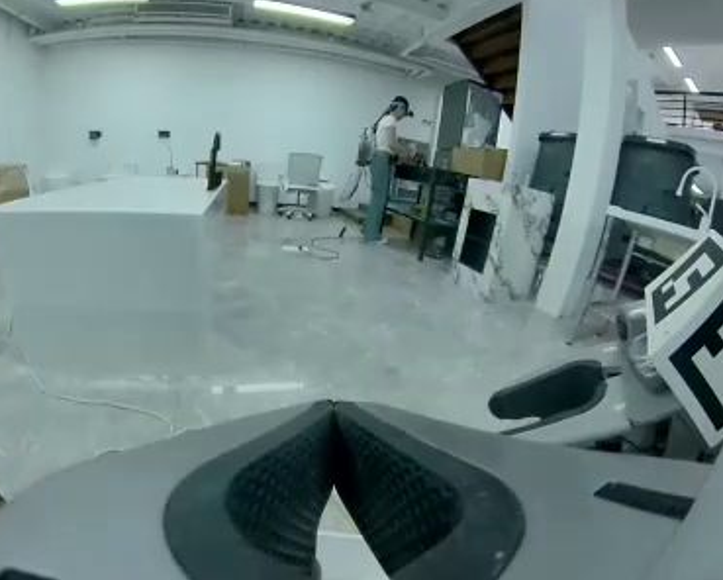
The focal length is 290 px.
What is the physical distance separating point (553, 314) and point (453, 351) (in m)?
1.13

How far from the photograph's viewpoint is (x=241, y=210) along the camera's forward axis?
387.0 centimetres

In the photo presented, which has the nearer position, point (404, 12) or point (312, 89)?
point (404, 12)

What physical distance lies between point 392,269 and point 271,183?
2.62m

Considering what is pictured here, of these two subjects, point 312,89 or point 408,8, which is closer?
point 408,8

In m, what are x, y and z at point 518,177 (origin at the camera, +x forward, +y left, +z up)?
(2.532, -1.489, 1.022)

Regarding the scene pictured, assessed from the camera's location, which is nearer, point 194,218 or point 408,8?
point 194,218

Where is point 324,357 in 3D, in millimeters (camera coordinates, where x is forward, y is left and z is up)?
(1196, 148, -277)

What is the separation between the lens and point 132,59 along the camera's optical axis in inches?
112.38

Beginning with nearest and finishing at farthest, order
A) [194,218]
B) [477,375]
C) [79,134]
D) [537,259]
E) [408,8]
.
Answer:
[194,218], [477,375], [537,259], [408,8], [79,134]

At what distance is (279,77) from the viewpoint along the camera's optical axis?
12.335ft

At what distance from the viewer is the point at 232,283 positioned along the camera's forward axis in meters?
1.71

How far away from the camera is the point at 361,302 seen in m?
1.77

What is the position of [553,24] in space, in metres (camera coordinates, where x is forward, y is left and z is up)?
(1.874, -1.846, 2.349)

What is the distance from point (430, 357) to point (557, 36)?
9.885 ft

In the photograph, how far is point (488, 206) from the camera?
200.8 cm

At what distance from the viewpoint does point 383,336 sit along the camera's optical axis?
144.2 centimetres

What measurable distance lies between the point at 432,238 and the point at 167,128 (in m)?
4.11

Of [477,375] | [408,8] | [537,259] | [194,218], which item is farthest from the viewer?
[408,8]

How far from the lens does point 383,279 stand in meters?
2.20

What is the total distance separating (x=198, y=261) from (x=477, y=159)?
280.6cm

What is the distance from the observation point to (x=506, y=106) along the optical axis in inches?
147.90

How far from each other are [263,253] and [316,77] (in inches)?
135.08
